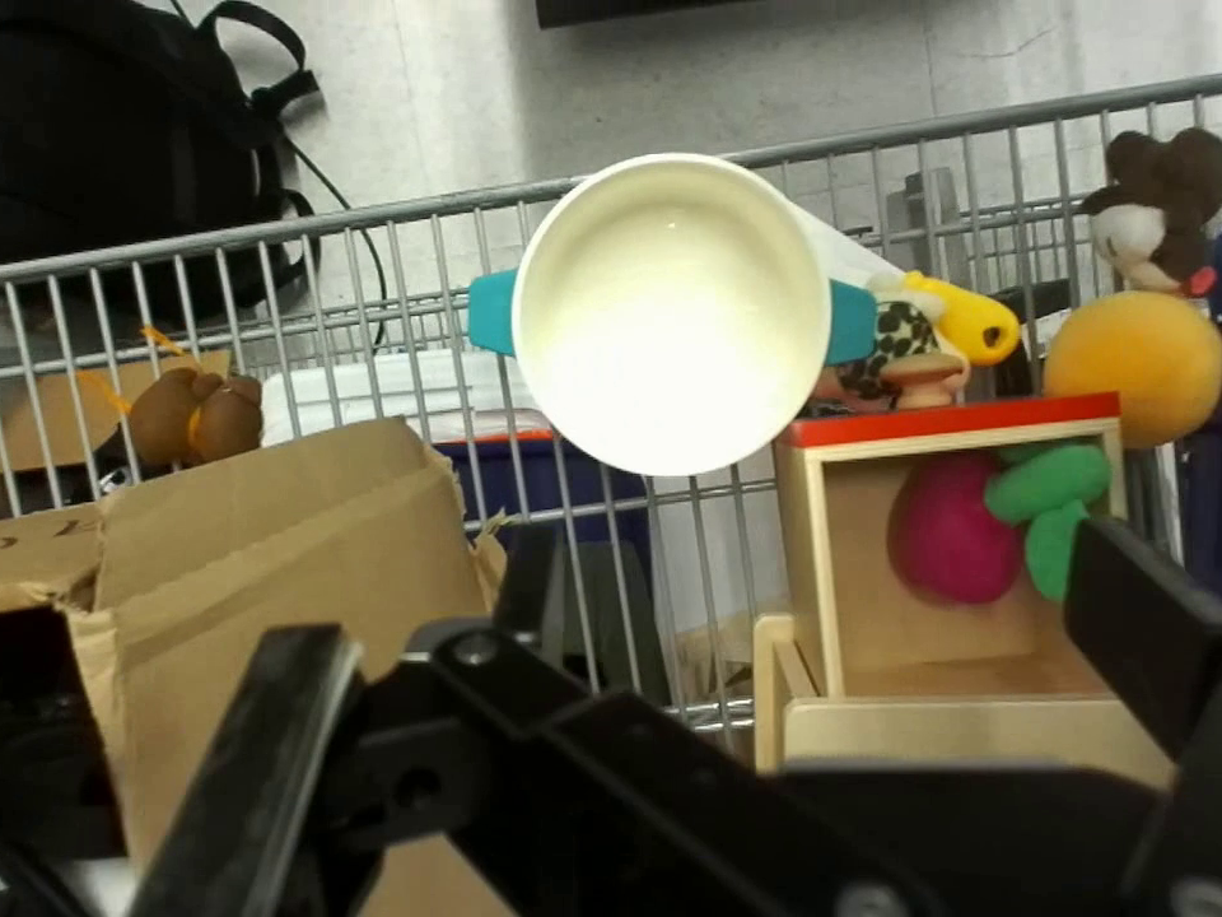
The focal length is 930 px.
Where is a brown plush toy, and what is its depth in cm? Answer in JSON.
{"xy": [1148, 212], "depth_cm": 38.1}
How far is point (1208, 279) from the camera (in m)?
0.374
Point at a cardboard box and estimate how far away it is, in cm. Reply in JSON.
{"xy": [301, 533], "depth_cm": 30.9}
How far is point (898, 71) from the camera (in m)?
1.088
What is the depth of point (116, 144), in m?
0.841
